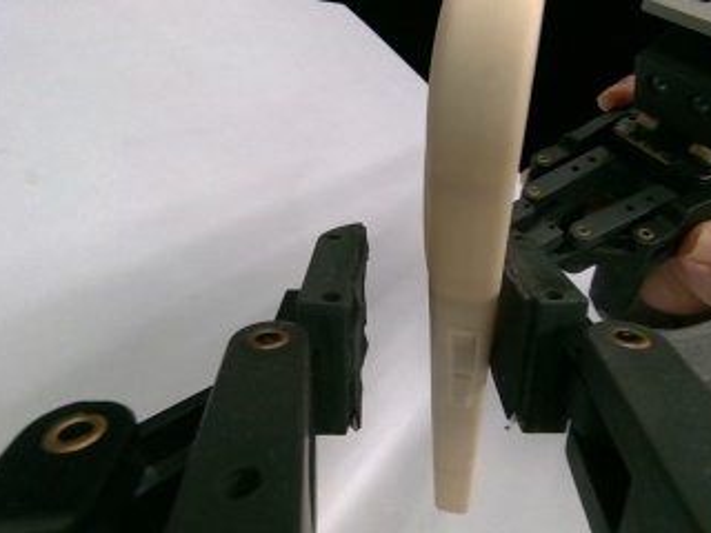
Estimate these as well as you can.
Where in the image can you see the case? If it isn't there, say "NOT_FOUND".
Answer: x=474, y=223
